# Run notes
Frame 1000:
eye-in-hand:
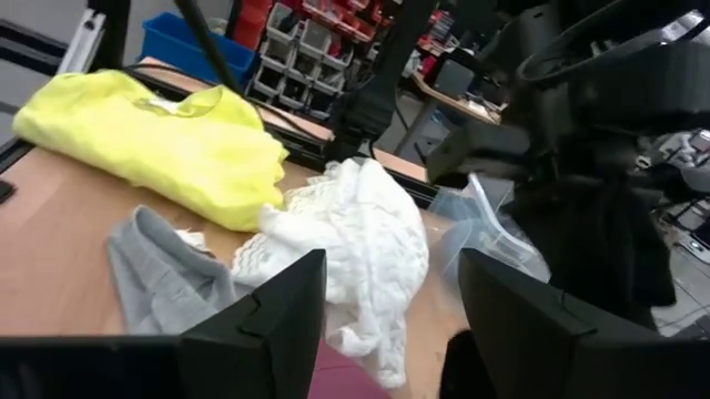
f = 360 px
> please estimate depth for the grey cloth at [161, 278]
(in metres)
0.290 m from the camera.
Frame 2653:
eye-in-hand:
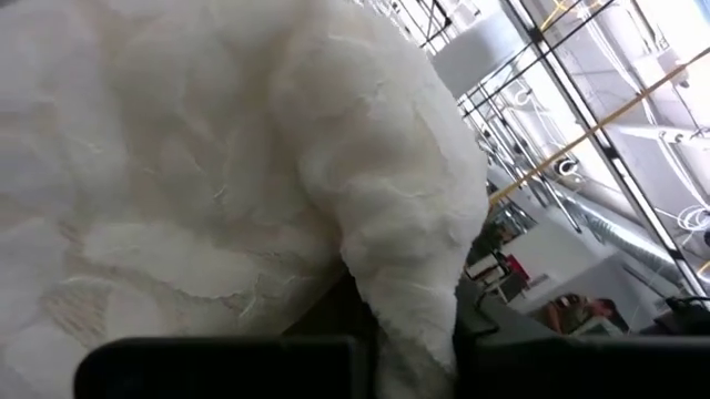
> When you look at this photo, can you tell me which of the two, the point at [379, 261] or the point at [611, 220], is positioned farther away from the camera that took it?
The point at [611, 220].
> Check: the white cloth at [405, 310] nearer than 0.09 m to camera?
yes
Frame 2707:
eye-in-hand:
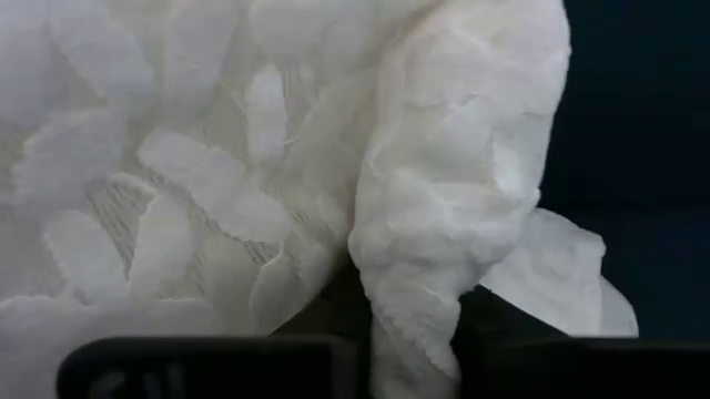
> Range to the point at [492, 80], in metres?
Maybe 0.067 m.
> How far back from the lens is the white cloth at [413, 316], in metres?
Somewhere near 0.066 m.
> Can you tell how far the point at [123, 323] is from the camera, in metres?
The point at [123, 323] sits about 0.086 m away.
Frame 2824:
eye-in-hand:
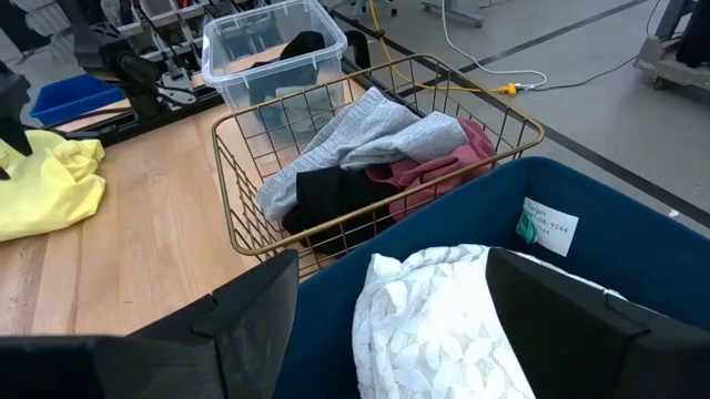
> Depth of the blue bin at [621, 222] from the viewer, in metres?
That's 0.234 m.
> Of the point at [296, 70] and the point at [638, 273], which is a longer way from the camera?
The point at [296, 70] is further.
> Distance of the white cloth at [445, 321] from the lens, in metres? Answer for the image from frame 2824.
Approximately 0.219 m.
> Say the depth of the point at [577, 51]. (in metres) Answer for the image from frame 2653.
Its depth is about 3.090 m.
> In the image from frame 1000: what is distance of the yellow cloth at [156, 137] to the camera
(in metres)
Somewhere near 0.398 m.
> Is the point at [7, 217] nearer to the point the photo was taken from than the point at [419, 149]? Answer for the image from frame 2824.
no
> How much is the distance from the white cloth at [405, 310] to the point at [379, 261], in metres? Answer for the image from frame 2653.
That's roughly 0.010 m.
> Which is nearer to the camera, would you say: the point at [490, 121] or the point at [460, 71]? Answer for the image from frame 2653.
It's the point at [460, 71].
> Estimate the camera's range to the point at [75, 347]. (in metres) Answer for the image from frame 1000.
Depth: 0.034 m.
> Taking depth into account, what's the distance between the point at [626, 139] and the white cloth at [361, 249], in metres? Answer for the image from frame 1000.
I get 0.239 m.
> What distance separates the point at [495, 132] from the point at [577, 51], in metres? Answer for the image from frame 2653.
Straight line: 1.077 m.
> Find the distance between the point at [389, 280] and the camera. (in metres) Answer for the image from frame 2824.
Its depth is about 0.240 m.
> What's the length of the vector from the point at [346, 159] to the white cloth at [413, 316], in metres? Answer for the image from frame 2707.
They're about 0.039 m apart.
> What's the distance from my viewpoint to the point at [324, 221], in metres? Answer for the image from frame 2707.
I'd say 0.087 m.
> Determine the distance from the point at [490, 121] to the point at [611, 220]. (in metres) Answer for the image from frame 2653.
My estimate is 1.624 m.
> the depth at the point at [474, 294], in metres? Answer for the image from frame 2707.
Looks like 0.072 m.
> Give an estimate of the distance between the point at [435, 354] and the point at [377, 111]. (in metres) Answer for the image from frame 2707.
About 0.052 m, straight-line.
